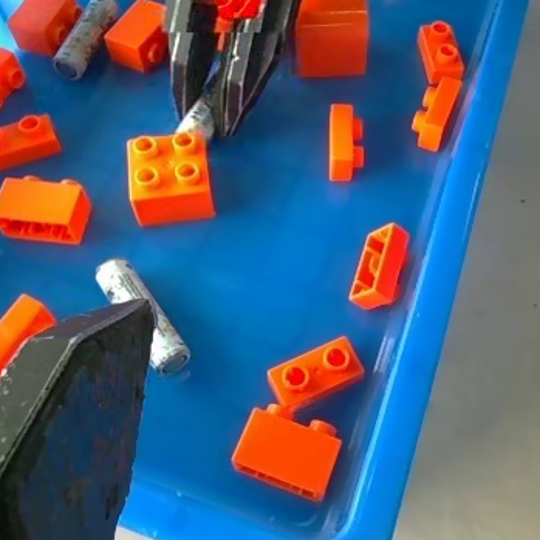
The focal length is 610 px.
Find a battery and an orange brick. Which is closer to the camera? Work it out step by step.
Battery: pixel (85, 37), depth ≈ 27.2 cm
Orange brick: pixel (167, 167), depth ≈ 23.1 cm
Comparison: 23.1 < 27.2
Closer to the camera: orange brick
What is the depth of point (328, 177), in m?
0.250
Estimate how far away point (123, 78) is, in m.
0.275
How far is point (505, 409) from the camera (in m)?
0.210
